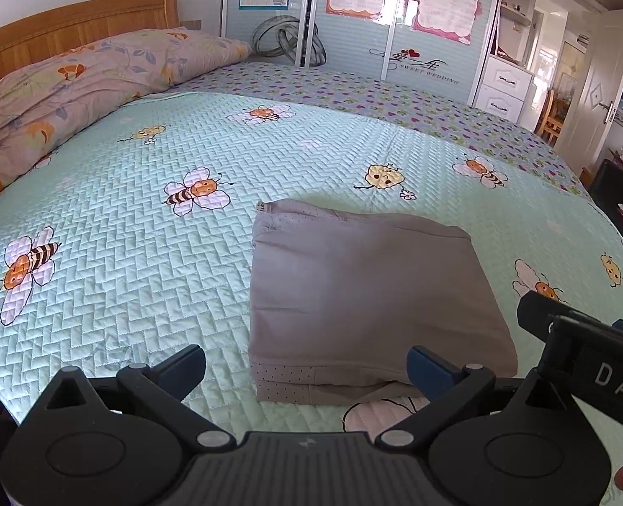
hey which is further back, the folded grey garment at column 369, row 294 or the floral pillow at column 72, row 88 the floral pillow
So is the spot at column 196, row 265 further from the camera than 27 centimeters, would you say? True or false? true
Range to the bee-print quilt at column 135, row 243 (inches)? roughly 15.6 inches
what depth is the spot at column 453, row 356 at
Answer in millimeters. roughly 290 millimeters
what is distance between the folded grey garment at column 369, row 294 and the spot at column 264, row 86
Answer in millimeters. roughly 1057 millimeters
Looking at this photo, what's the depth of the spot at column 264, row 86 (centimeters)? roughly 109.2 centimeters
